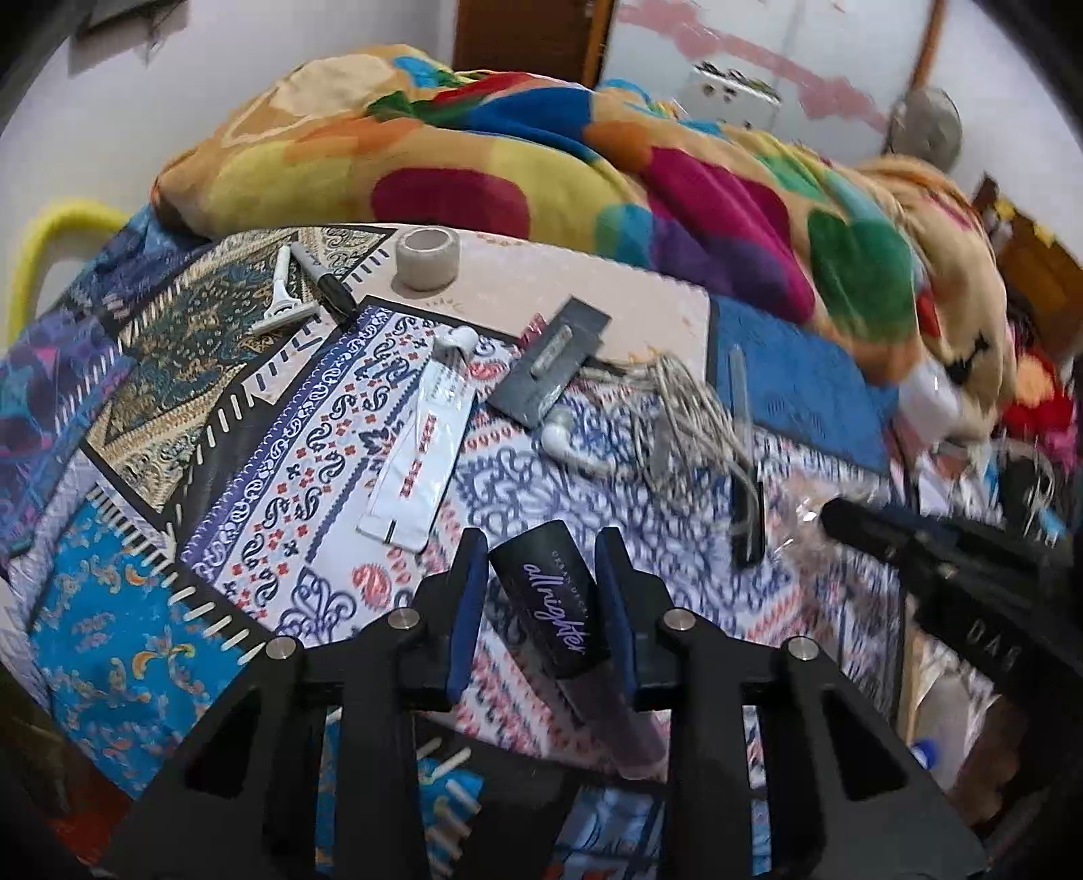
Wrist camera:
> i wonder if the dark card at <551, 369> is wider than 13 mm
yes
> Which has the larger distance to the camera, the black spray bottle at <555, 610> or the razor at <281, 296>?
razor
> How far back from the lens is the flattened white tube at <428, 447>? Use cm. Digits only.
15.7
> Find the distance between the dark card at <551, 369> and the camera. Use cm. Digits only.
18.1
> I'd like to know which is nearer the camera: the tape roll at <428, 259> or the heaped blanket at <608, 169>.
tape roll
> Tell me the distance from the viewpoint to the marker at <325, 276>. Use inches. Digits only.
7.9
